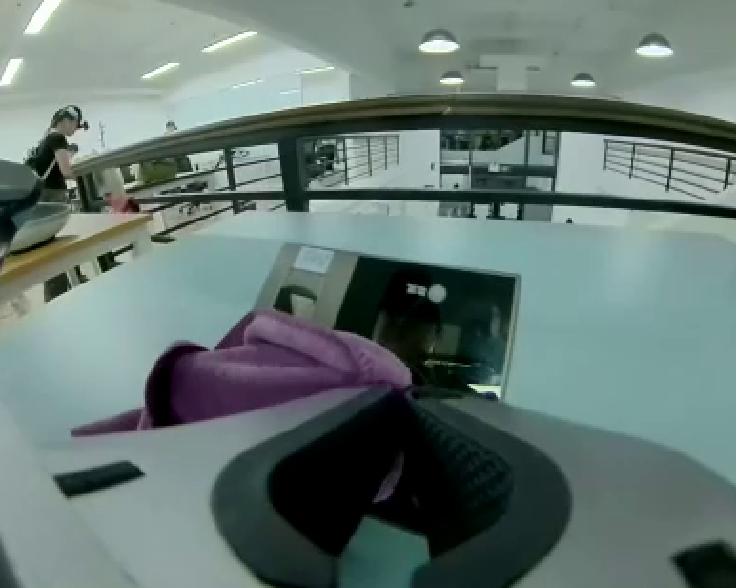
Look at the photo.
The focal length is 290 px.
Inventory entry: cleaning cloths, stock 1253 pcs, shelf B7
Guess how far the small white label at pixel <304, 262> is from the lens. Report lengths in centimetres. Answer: 18.5cm.
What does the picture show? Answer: A gripper's view of a pale table with a crumpled cloth and a flat, glossy dark-panelled object on it, in a bright indoor space with railings.
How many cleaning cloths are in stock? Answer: 1253 pcs
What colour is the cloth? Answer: Purple
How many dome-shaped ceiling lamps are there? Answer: There are four dome-shaped ceiling lamps.
